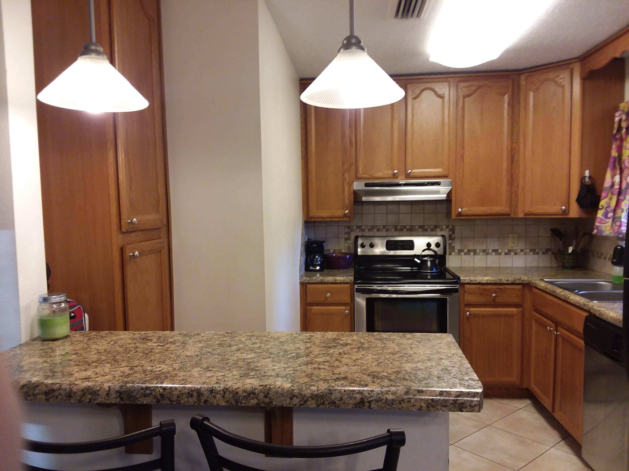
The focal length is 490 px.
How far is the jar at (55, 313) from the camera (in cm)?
148.0
